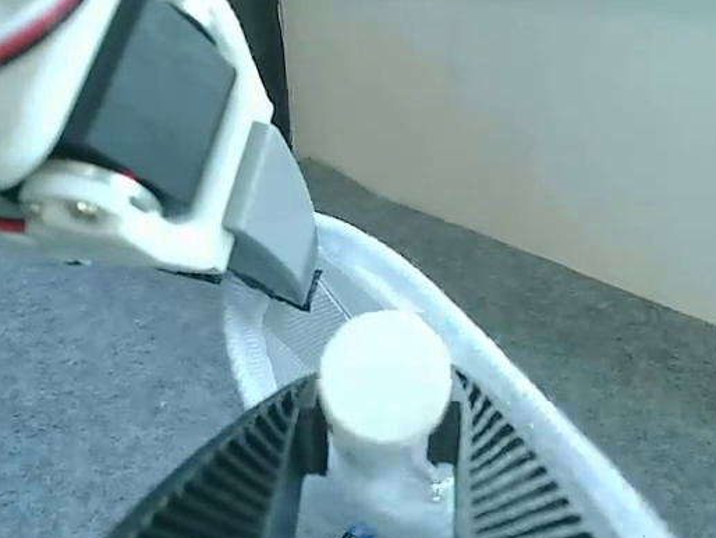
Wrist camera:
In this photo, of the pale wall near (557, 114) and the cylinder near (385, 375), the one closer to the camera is the cylinder.
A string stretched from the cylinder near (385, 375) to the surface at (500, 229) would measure 47.2 centimetres.
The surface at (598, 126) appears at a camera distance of 45.6 centimetres.
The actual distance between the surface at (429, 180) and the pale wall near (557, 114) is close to 15.7 centimetres.
